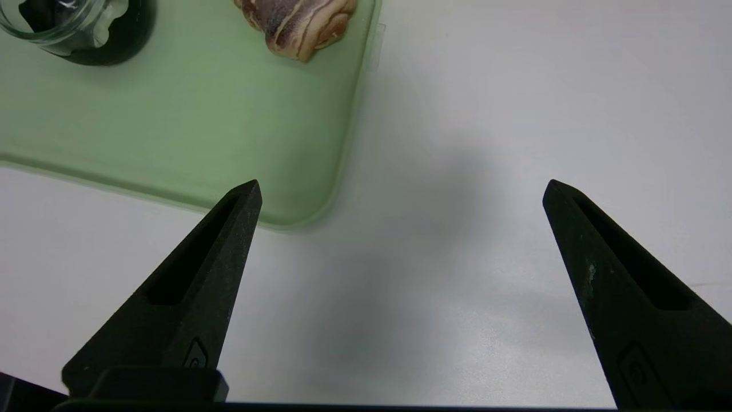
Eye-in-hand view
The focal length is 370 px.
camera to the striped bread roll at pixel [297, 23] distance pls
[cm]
20.4 cm
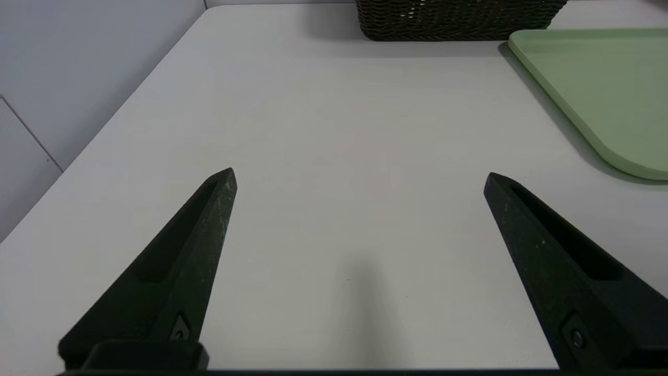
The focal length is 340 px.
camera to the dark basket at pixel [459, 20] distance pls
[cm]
40.8 cm
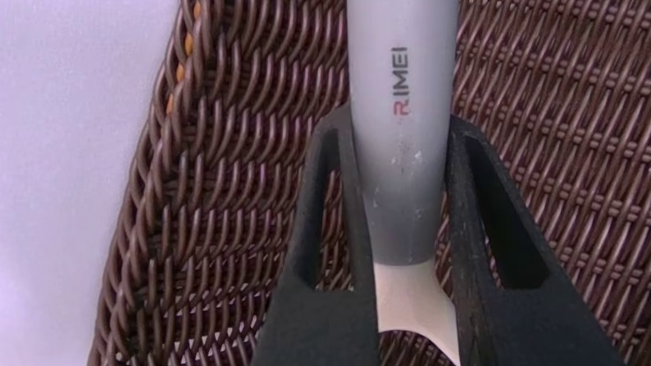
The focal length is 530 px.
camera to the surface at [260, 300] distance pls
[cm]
23.3 cm
